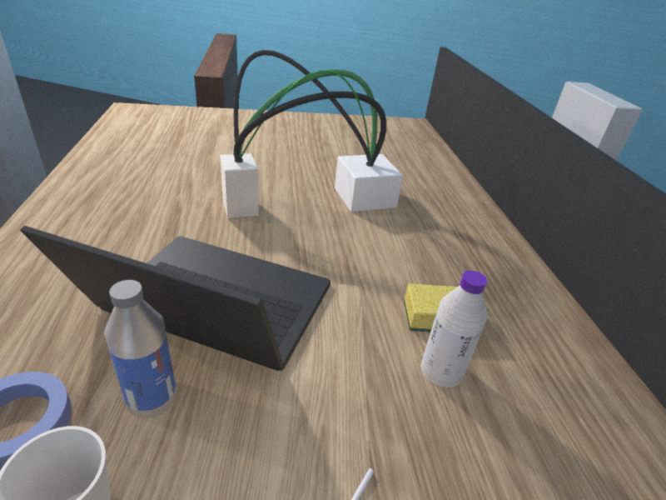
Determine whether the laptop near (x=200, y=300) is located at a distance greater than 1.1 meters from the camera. no
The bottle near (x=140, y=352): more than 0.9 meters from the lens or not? no
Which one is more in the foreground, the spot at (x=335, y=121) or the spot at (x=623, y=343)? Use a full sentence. Weighing the spot at (x=335, y=121) against the spot at (x=623, y=343) for camera distance, the nearer is the spot at (x=623, y=343).
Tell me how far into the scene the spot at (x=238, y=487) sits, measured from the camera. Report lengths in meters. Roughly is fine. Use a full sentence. The camera is separated from the spot at (x=238, y=487) by 0.47 meters.
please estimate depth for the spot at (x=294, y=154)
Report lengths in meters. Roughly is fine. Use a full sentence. The camera is separated from the spot at (x=294, y=154) by 1.20 meters.
